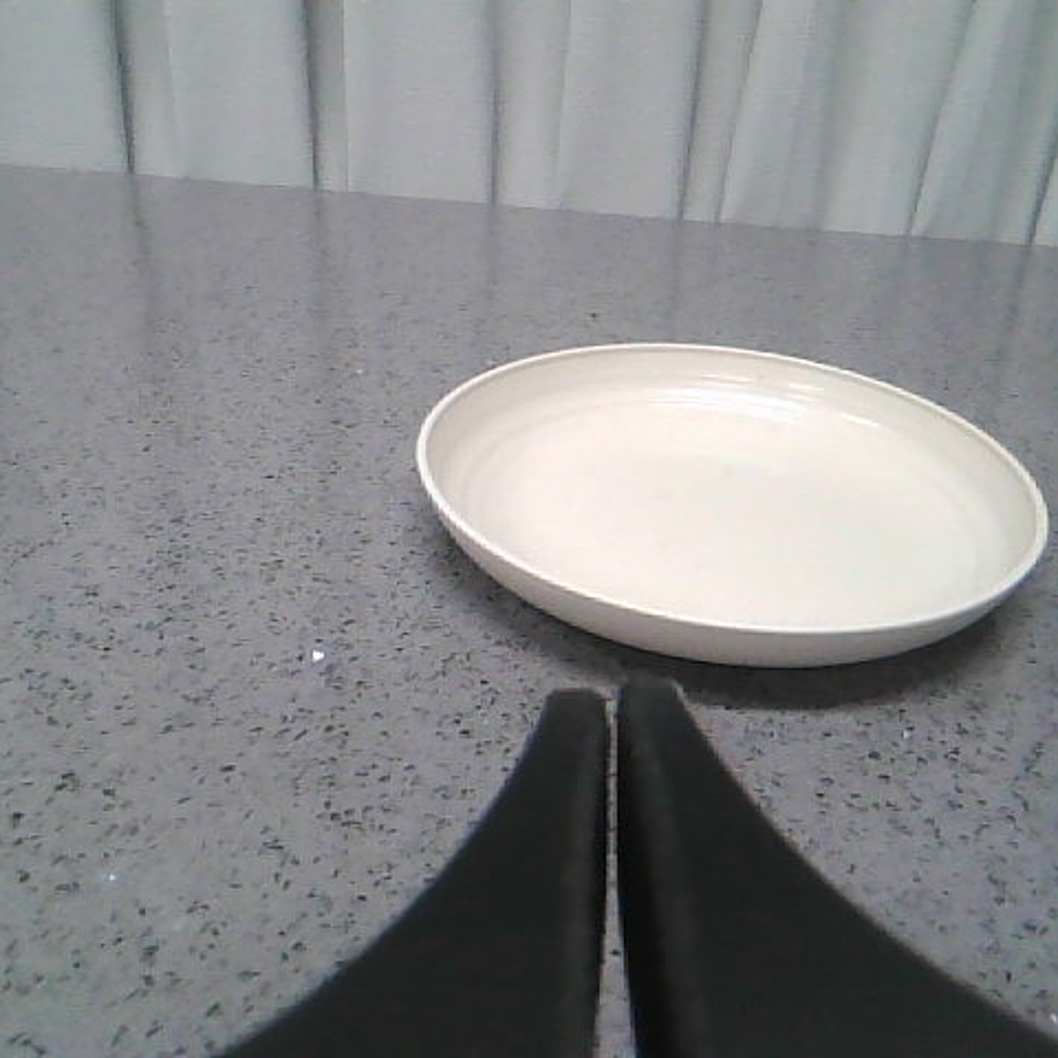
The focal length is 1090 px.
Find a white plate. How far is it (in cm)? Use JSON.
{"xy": [730, 497], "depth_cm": 37.0}
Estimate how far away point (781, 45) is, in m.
0.694
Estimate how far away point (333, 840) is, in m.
0.233
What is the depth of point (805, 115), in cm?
71.8
